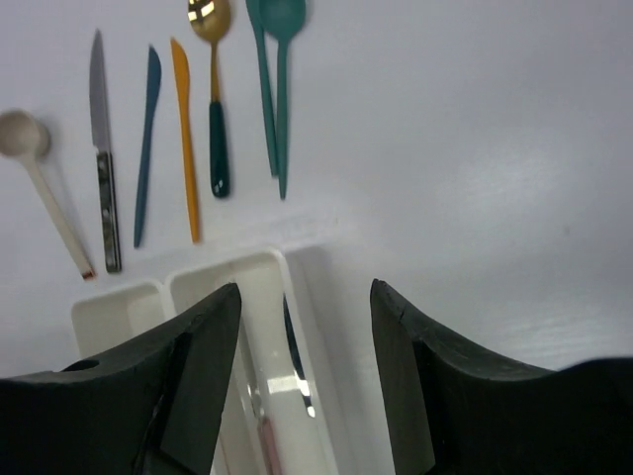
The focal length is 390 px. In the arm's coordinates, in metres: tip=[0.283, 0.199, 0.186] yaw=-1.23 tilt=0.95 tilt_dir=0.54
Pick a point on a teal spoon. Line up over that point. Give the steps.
Teal spoon: pixel (282, 30)
Going straight down, the gripper lands at: (369, 273)
Gap right in the image ≈ -0.066 m
Gap up in the image ≈ 0.203 m
Image right, in the arm's axes = (cos(yaw), sin(yaw)) = (cos(-1.23), sin(-1.23)) = (0.334, -0.942)
Image up, in the arm's axes = (-sin(yaw), cos(yaw)) = (0.942, 0.334)
Move = gap right × image right + gap up × image up = -0.066 × (0.334, -0.942) + 0.203 × (0.942, 0.334) = (0.169, 0.130) m
Goal = tip + move = (0.283, 0.199) + (0.169, 0.130) = (0.452, 0.329) m
Length of the move = √(0.169² + 0.130²) = 0.213 m
Already lined up (within 0.02 m)? 0.213 ≥ 0.02, so no
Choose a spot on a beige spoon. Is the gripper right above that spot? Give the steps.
Beige spoon: pixel (22, 134)
Going straight down, the gripper lands at: (369, 273)
Gap right in the image ≈ -0.341 m
Gap up in the image ≈ 0.141 m
Image right, in the arm's axes = (cos(yaw), sin(yaw)) = (cos(-1.23), sin(-1.23)) = (0.334, -0.942)
Image up, in the arm's axes = (-sin(yaw), cos(yaw)) = (0.942, 0.334)
Move = gap right × image right + gap up × image up = -0.341 × (0.334, -0.942) + 0.141 × (0.942, 0.334) = (0.019, 0.368) m
Goal = tip + move = (0.283, 0.199) + (0.019, 0.368) = (0.302, 0.567) m
Length of the move = √(0.019² + 0.368²) = 0.368 m
Lined up (within 0.02 m)? 0.368 ≥ 0.02, so no
